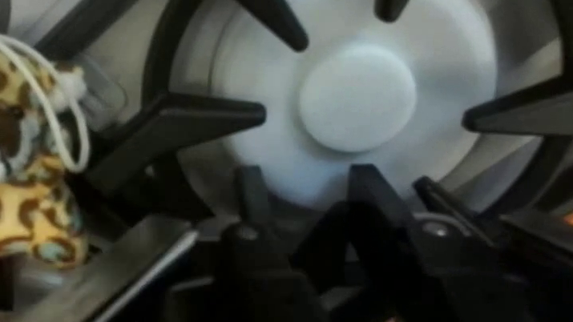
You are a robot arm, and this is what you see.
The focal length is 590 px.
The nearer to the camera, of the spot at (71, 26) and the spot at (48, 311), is the spot at (48, 311).
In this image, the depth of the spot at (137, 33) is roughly 15 centimeters.
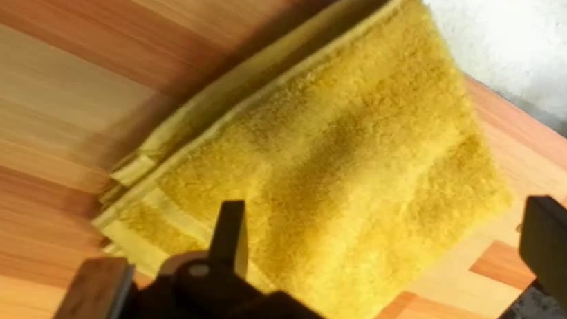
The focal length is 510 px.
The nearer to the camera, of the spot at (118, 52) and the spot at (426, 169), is the spot at (118, 52).
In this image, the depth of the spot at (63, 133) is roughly 22 centimeters.
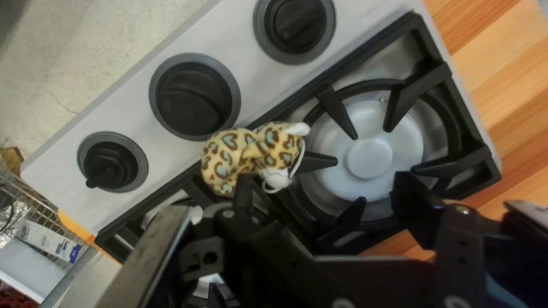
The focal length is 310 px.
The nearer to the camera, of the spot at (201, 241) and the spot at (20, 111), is the spot at (201, 241).
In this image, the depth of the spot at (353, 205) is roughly 23 centimeters.
